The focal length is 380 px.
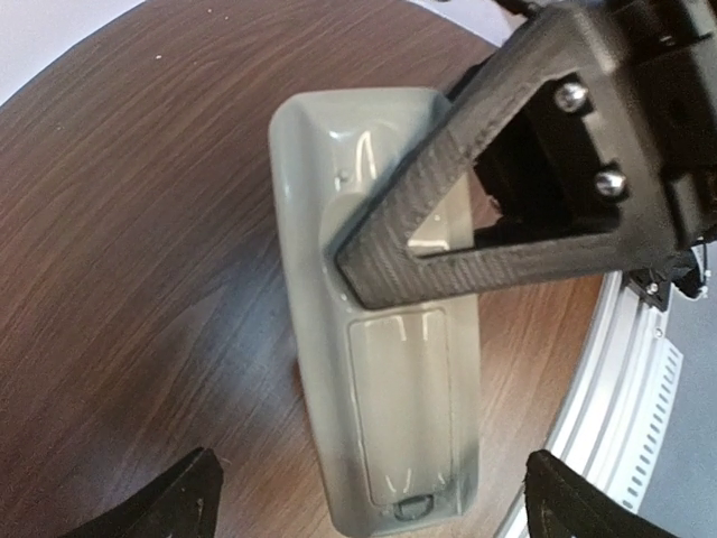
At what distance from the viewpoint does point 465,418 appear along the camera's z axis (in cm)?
9.6

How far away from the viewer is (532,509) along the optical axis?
3.32 inches

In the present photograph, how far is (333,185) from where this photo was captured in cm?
8.2

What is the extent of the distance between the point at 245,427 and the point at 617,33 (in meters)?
0.269

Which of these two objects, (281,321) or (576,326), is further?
(576,326)

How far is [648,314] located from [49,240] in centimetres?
57.8

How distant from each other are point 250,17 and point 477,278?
1.597ft

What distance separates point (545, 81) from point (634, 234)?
4.2 centimetres

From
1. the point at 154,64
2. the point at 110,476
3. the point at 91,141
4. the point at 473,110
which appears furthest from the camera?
the point at 154,64

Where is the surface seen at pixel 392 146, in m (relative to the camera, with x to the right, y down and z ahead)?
(0.006, -0.031, 0.083)

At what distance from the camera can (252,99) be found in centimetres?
33.2

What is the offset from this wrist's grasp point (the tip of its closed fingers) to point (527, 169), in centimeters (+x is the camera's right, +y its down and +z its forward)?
(4.7, -8.6, 1.1)

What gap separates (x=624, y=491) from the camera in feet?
0.809

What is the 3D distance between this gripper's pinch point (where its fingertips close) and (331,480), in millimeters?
12

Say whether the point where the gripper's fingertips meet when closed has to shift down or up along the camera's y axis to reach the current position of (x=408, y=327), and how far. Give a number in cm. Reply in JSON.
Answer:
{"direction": "up", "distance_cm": 4.2}

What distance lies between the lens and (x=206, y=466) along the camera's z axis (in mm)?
87

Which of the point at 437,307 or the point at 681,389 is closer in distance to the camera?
the point at 437,307

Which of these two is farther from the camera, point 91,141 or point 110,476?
point 91,141

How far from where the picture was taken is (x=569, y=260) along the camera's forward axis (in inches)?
3.14

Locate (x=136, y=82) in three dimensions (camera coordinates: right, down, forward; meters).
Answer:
(-0.255, -0.218, 0.322)

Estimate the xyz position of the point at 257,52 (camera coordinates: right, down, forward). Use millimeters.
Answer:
(-125, -257, 360)

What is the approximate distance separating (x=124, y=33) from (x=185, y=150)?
0.270 m

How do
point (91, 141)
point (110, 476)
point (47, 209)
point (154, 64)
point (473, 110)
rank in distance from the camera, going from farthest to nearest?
point (154, 64)
point (91, 141)
point (47, 209)
point (110, 476)
point (473, 110)

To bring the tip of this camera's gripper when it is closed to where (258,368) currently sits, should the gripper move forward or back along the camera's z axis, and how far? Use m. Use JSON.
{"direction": "forward", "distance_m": 0.153}

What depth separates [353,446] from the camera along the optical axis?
0.297ft

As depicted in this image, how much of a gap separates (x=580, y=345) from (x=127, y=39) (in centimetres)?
62.0

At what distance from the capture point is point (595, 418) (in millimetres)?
270
